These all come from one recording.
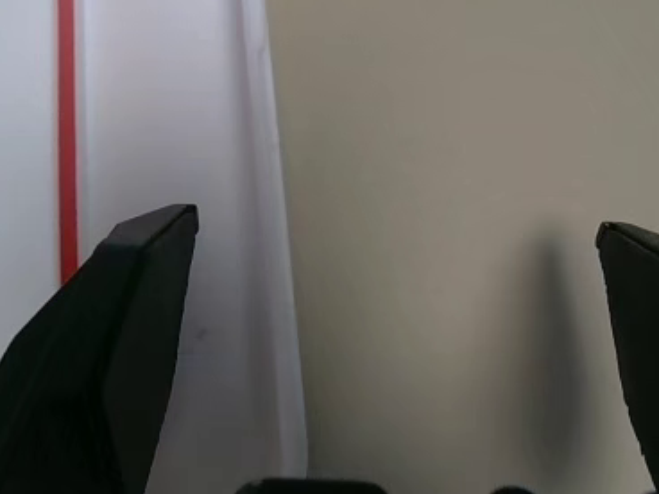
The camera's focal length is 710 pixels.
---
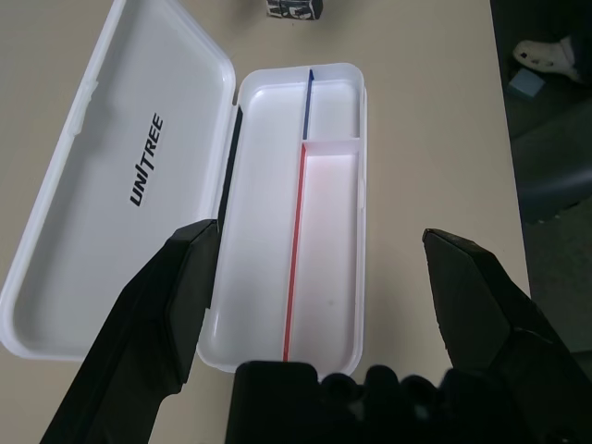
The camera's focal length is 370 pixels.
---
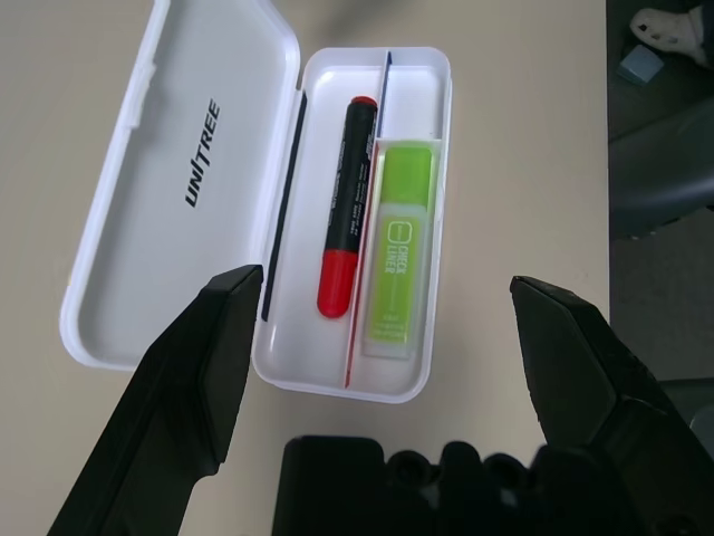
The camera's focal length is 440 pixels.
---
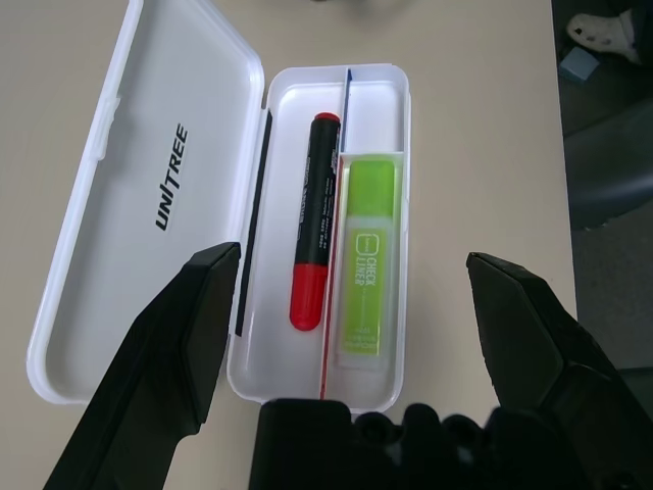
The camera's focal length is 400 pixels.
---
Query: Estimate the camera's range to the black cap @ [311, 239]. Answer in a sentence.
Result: It's 212 mm away.
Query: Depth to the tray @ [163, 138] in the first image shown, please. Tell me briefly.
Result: Somewhere near 139 mm.
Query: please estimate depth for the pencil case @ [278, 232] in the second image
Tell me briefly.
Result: About 218 mm.
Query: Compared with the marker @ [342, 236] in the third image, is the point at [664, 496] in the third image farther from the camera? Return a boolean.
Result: false
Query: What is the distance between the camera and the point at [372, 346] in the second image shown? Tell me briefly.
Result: About 187 mm.
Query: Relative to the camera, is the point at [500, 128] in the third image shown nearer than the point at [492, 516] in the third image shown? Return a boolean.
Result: false
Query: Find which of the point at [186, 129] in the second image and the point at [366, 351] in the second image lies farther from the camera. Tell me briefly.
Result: The point at [186, 129] in the second image.
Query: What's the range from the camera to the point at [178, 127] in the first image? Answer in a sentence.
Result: I'd say 140 mm.
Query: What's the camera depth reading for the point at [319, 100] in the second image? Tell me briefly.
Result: 251 mm.
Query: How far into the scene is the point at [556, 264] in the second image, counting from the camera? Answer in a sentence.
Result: That's 849 mm.
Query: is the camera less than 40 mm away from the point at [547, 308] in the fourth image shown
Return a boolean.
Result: false
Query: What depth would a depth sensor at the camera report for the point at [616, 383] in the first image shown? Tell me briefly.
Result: 135 mm or so.
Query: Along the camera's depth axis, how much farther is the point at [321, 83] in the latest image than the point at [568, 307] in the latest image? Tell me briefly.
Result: 60 mm, approximately.
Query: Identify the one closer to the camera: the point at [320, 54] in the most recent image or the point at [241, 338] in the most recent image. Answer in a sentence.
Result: The point at [241, 338] in the most recent image is nearer the lens.
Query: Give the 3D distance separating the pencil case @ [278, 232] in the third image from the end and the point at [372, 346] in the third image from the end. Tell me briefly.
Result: Just about 82 mm.
